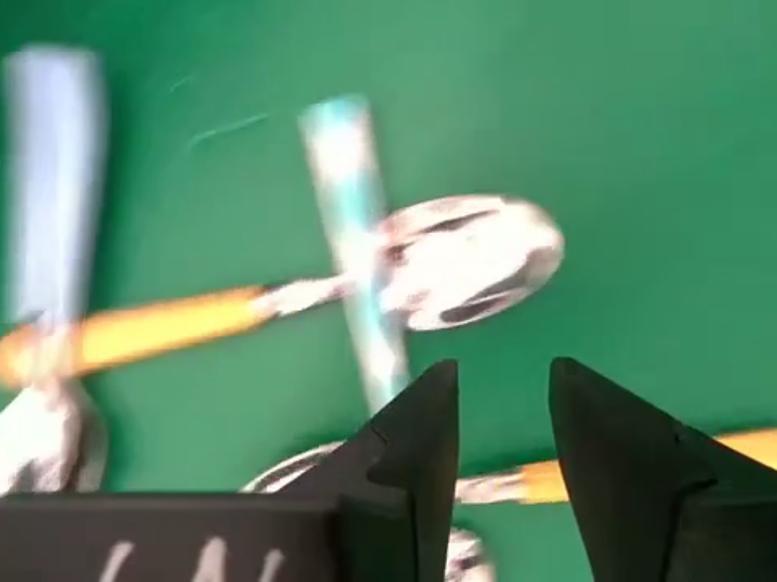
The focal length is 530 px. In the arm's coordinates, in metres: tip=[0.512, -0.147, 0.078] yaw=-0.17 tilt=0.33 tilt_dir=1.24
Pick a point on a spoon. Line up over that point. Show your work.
Spoon: pixel (465, 262)
Spot straight below the gripper: (472, 346)
Error right in the picture ≈ -0.003 m
Error up in the picture ≈ 0.029 m
Picture right, in the arm's axes = (cos(yaw), sin(yaw)) = (cos(-0.17), sin(-0.17)) = (0.986, -0.169)
Picture up, in the arm's axes = (-sin(yaw), cos(yaw)) = (0.169, 0.986)
Move = error right · picture right + error up · picture up = -0.003 · (0.986, -0.169) + 0.029 · (0.169, 0.986) = (0.002, 0.029) m
New position = tip + move = (0.512, -0.147) + (0.002, 0.029) = (0.514, -0.118) m
Distance to move = √(0.002² + 0.029²) = 0.029 m
Lined up before moving (within 0.02 m)? 0.029 ≥ 0.02, so no
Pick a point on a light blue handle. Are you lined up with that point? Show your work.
Light blue handle: pixel (353, 228)
Spot straight below the gripper: (472, 346)
Error right in the picture ≈ -0.039 m
Error up in the picture ≈ 0.040 m
Picture right, in the arm's axes = (cos(yaw), sin(yaw)) = (cos(-0.17), sin(-0.17)) = (0.986, -0.169)
Picture up, in the arm's axes = (-sin(yaw), cos(yaw)) = (0.169, 0.986)
Move = error right · picture right + error up · picture up = -0.039 · (0.986, -0.169) + 0.040 · (0.169, 0.986) = (-0.032, 0.046) m
New position = tip + move = (0.512, -0.147) + (-0.032, 0.046) = (0.480, -0.101) m
Distance to move = √((-0.032)² + 0.046²) = 0.056 m
Lined up (within 0.02 m)? 0.056 ≥ 0.02, so no
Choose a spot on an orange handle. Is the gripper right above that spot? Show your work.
Orange handle: pixel (143, 328)
Spot straight below the gripper: (472, 346)
Error right in the picture ≈ -0.110 m
Error up in the picture ≈ 0.007 m
Picture right, in the arm's axes = (cos(yaw), sin(yaw)) = (cos(-0.17), sin(-0.17)) = (0.986, -0.169)
Picture up, in the arm's axes = (-sin(yaw), cos(yaw)) = (0.169, 0.986)
Move = error right · picture right + error up · picture up = -0.110 · (0.986, -0.169) + 0.007 · (0.169, 0.986) = (-0.107, 0.025) m
New position = tip + move = (0.512, -0.147) + (-0.107, 0.025) = (0.405, -0.122) m
Distance to move = √((-0.107)² + 0.025²) = 0.110 m
Lined up (within 0.02 m)? 0.110 ≥ 0.02, so no
